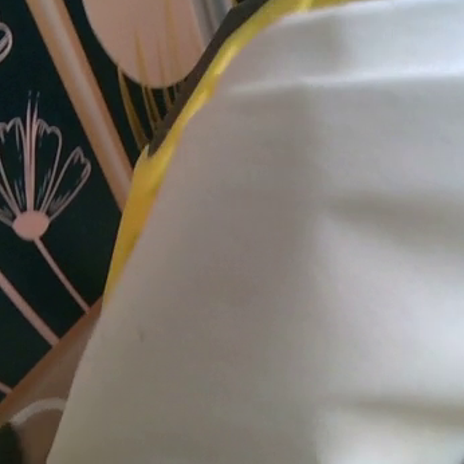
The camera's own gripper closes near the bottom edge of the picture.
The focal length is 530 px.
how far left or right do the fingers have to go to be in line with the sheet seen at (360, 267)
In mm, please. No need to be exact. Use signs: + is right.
13
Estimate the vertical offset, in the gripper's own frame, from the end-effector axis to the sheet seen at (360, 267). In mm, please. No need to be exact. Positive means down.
-40
